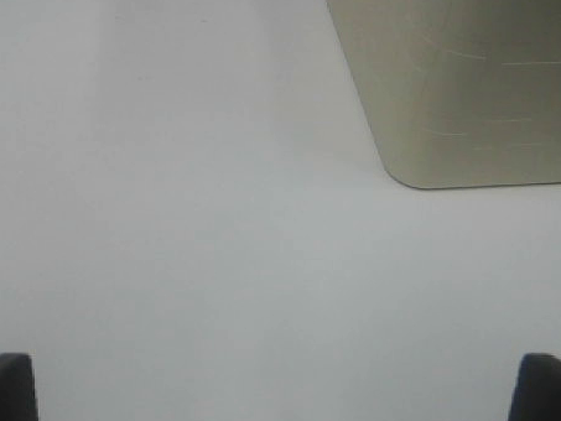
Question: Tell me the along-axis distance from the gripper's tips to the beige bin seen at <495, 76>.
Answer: Still 309 millimeters.

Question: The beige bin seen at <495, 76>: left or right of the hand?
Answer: Pretty sure it's right.

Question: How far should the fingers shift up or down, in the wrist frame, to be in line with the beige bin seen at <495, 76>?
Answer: Move 27 millimeters up.

